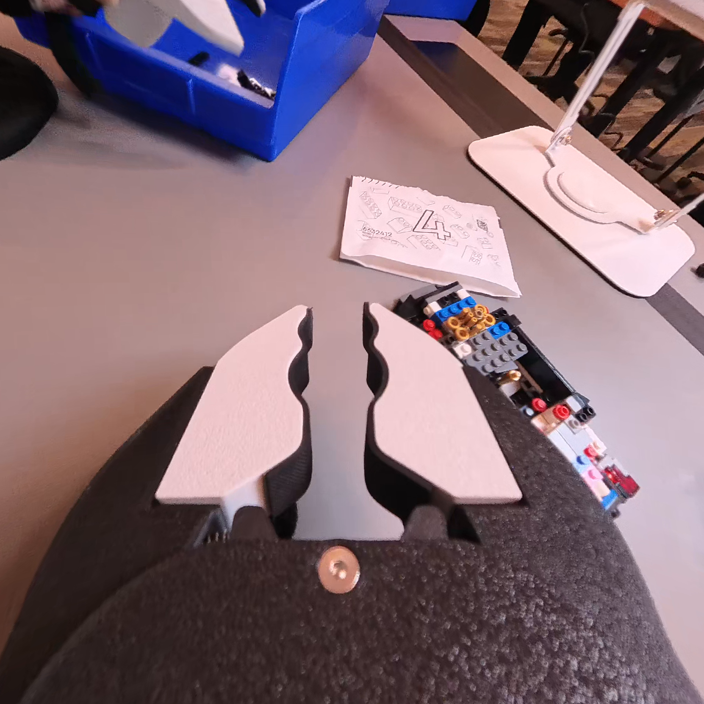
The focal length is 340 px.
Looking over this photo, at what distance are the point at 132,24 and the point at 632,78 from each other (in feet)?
6.738

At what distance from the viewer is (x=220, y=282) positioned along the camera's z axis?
20.7cm

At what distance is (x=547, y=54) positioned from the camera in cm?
264.2

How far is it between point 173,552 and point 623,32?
0.455 m

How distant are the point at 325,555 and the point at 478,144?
0.421 m

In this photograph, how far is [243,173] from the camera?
25.6 cm

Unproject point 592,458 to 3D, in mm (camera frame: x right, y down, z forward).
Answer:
(128, 55, 193)

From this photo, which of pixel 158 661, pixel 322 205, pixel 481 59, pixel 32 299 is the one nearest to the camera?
pixel 158 661

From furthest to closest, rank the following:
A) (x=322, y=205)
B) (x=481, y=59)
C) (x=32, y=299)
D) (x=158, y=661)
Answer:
1. (x=481, y=59)
2. (x=322, y=205)
3. (x=32, y=299)
4. (x=158, y=661)

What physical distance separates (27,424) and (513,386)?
0.844 ft

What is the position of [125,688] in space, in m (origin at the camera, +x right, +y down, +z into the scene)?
(-0.026, 0.039, 0.041)

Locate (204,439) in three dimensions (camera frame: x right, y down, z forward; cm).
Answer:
(-3.2, 1.8, 7.4)

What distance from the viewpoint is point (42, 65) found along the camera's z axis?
25.4cm

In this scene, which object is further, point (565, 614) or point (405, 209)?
point (405, 209)

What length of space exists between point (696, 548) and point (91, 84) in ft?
1.634

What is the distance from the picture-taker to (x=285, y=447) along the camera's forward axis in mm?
73

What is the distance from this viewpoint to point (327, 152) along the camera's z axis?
294 mm

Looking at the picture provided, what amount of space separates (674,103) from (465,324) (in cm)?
193.9

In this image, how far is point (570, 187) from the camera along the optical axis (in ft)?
1.139

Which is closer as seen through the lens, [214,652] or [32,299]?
[214,652]

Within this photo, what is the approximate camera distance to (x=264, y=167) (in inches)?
10.45

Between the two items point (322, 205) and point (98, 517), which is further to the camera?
point (322, 205)

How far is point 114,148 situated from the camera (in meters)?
0.233
